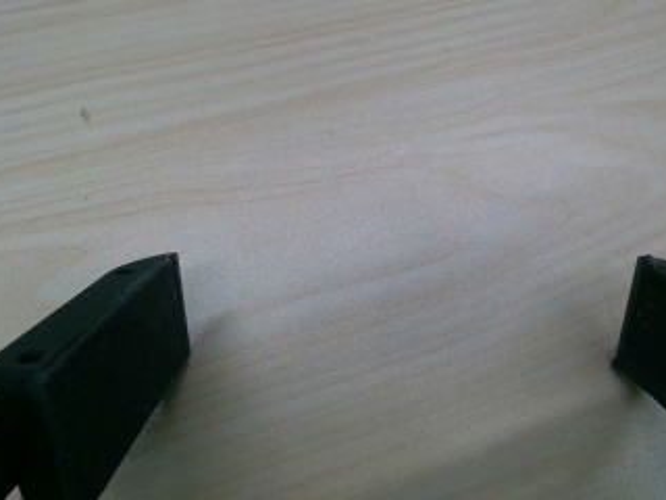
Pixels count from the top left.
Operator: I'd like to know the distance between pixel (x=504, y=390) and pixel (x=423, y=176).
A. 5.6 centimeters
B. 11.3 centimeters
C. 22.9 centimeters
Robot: A
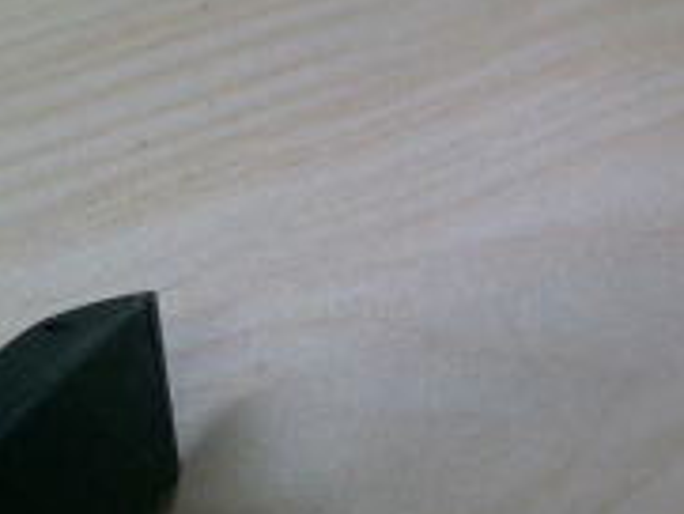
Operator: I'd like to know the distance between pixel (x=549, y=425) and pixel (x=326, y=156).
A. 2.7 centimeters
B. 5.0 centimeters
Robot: B
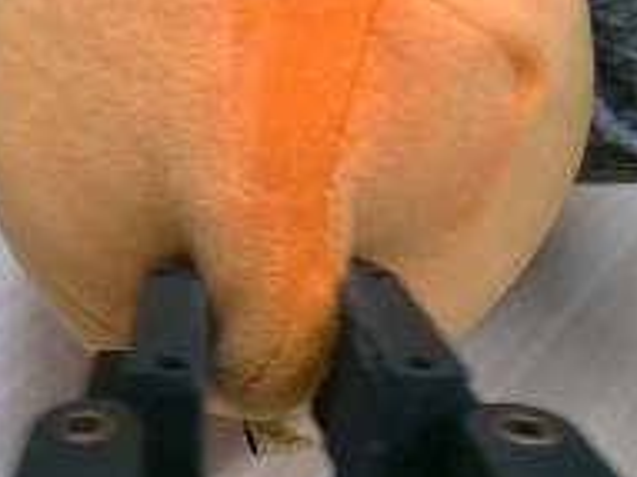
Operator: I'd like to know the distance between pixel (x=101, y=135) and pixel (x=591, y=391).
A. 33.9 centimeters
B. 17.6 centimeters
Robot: B
